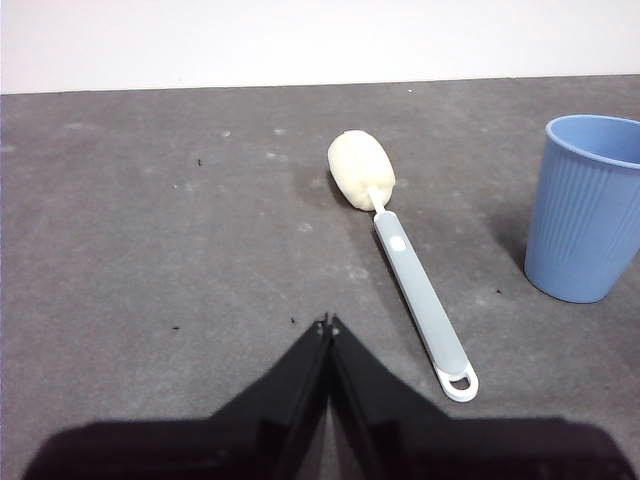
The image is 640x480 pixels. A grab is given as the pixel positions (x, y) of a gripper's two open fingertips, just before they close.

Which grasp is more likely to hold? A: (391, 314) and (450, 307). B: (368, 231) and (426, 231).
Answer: A

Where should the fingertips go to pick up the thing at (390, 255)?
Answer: [[385, 298], [443, 292]]

